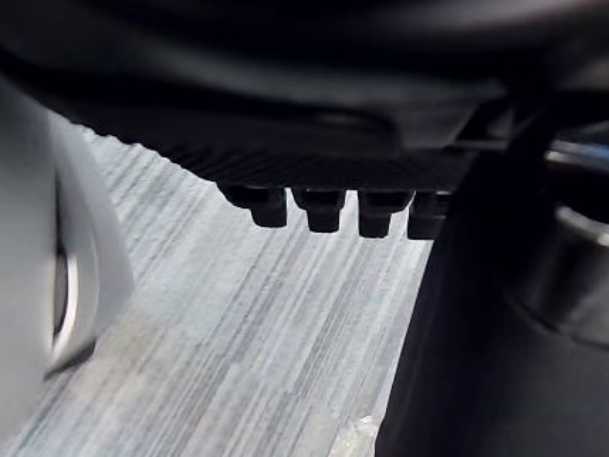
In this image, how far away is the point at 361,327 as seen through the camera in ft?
2.101

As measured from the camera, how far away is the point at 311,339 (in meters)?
0.601

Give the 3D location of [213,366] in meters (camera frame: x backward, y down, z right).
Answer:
(-0.539, 0.177, -0.115)

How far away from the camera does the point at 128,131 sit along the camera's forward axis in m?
0.071

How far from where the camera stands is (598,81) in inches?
1.59

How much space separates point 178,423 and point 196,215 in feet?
0.859

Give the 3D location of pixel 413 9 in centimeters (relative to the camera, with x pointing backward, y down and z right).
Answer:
(-4.1, -2.0, 1.0)

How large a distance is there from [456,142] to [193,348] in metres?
0.536

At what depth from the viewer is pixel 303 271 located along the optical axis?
62.2cm

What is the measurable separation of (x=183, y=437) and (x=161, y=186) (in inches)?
12.25

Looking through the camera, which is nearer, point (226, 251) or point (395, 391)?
point (395, 391)

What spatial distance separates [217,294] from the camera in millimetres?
564

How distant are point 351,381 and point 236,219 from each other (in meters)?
0.290

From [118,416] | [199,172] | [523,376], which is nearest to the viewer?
[523,376]

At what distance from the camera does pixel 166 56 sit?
55 millimetres

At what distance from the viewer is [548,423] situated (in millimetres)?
38

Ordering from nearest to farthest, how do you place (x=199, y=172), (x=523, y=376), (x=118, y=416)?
1. (x=523, y=376)
2. (x=199, y=172)
3. (x=118, y=416)

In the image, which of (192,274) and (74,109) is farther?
(192,274)

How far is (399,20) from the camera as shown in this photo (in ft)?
0.138

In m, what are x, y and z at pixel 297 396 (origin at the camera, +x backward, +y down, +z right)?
(-0.572, 0.236, -0.011)

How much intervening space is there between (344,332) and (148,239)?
0.296m

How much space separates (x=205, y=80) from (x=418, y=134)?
0.024 m

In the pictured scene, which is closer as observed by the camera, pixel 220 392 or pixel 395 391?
pixel 395 391
